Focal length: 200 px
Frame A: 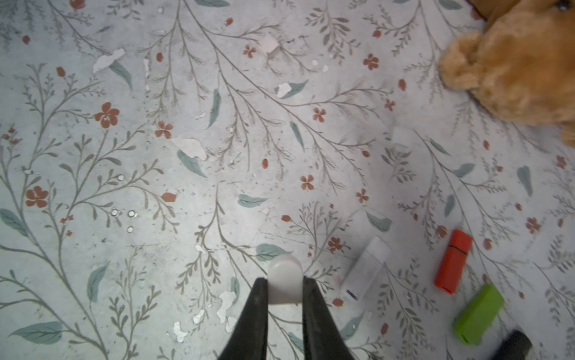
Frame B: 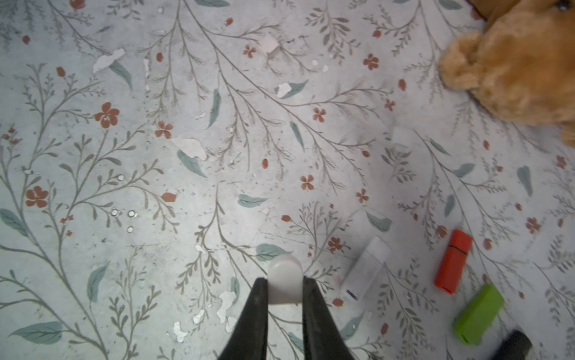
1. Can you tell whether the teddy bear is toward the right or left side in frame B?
right
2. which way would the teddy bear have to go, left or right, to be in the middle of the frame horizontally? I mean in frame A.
left
